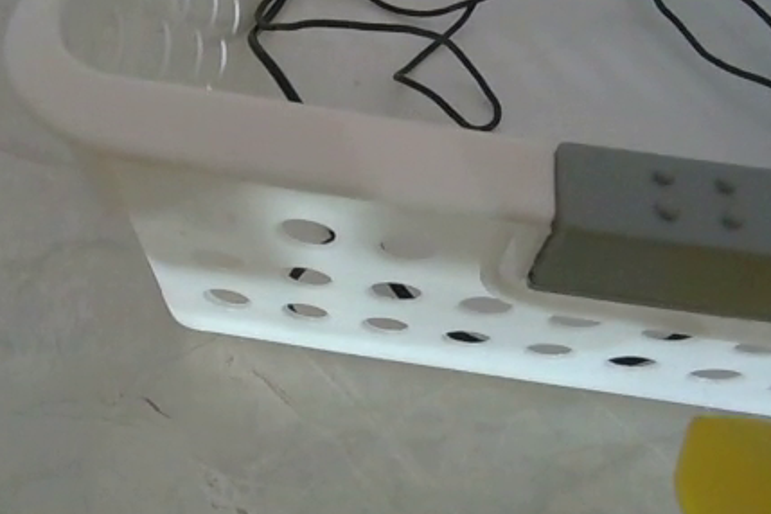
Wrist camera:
[INFO] left-right and up-down from the gripper's centerline to the white basket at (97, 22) (cm): 3 to the left / 5 up
[INFO] the white basket axial distance ahead of gripper (cm): 4
